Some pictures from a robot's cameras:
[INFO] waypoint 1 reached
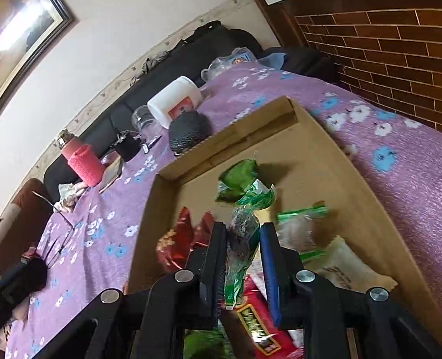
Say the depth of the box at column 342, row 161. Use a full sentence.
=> The box at column 342, row 161 lies at roughly 16.5 cm from the camera.
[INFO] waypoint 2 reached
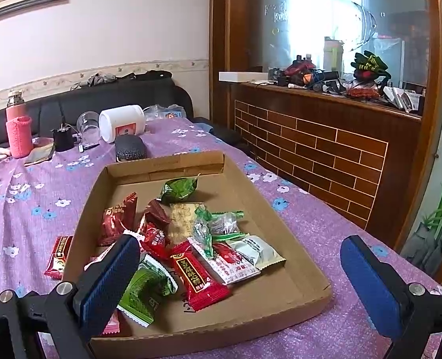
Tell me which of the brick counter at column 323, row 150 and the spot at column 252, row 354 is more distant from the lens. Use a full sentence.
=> In terms of distance to the camera, between the brick counter at column 323, row 150 and the spot at column 252, row 354 the larger belongs to the brick counter at column 323, row 150.
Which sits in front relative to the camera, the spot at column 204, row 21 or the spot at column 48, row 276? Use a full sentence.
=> Weighing the spot at column 204, row 21 against the spot at column 48, row 276 for camera distance, the nearer is the spot at column 48, row 276.
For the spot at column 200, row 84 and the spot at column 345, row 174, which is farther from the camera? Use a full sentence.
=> As for the spot at column 200, row 84 and the spot at column 345, row 174, the farther away is the spot at column 200, row 84.
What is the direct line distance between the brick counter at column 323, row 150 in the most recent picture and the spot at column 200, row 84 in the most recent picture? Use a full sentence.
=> Measured in 3D, the distance from the brick counter at column 323, row 150 in the most recent picture to the spot at column 200, row 84 in the most recent picture is 133.3 cm.
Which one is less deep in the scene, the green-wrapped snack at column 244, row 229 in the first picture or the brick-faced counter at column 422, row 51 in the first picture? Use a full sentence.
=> Depth-wise, of the green-wrapped snack at column 244, row 229 in the first picture and the brick-faced counter at column 422, row 51 in the first picture, the nearer is the green-wrapped snack.
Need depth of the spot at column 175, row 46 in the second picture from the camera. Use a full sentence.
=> The camera's distance to the spot at column 175, row 46 in the second picture comes out to 168.7 cm.
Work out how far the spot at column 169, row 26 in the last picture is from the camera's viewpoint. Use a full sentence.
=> The spot at column 169, row 26 in the last picture is at a depth of 158.9 cm.
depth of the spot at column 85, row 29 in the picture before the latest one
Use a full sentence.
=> In camera coordinates, the spot at column 85, row 29 in the picture before the latest one has a depth of 130.1 cm.
